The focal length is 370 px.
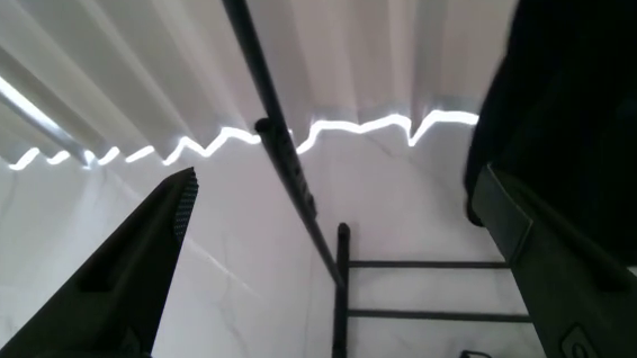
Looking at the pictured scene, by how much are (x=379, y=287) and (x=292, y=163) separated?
0.647 m

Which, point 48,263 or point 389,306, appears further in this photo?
point 48,263

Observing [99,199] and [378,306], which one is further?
[99,199]

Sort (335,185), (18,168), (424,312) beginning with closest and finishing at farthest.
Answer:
(424,312)
(335,185)
(18,168)

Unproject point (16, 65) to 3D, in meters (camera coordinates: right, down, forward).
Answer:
(-0.889, -0.334, 1.046)

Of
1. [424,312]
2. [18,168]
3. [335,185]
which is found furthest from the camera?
[18,168]

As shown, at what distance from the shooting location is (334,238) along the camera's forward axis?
3.721 ft

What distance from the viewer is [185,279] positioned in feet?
3.716

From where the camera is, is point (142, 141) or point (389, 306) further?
point (142, 141)

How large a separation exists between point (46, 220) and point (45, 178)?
0.660ft

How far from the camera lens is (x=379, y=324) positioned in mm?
980

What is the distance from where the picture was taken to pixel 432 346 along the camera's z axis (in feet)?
3.060

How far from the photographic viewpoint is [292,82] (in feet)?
3.680

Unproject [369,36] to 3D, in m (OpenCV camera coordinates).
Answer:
(0.138, -0.385, 1.003)

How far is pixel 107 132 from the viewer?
1.308 meters

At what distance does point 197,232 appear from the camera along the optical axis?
1.213m

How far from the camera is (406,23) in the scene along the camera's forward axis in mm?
964

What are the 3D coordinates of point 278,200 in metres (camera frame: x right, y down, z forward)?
(-0.134, 0.074, 1.226)

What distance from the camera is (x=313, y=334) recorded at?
99.3cm

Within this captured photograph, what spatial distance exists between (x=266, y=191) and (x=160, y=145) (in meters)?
0.456

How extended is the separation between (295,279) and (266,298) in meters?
0.102

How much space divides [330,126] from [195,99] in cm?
47.5

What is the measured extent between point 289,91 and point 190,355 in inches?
32.64
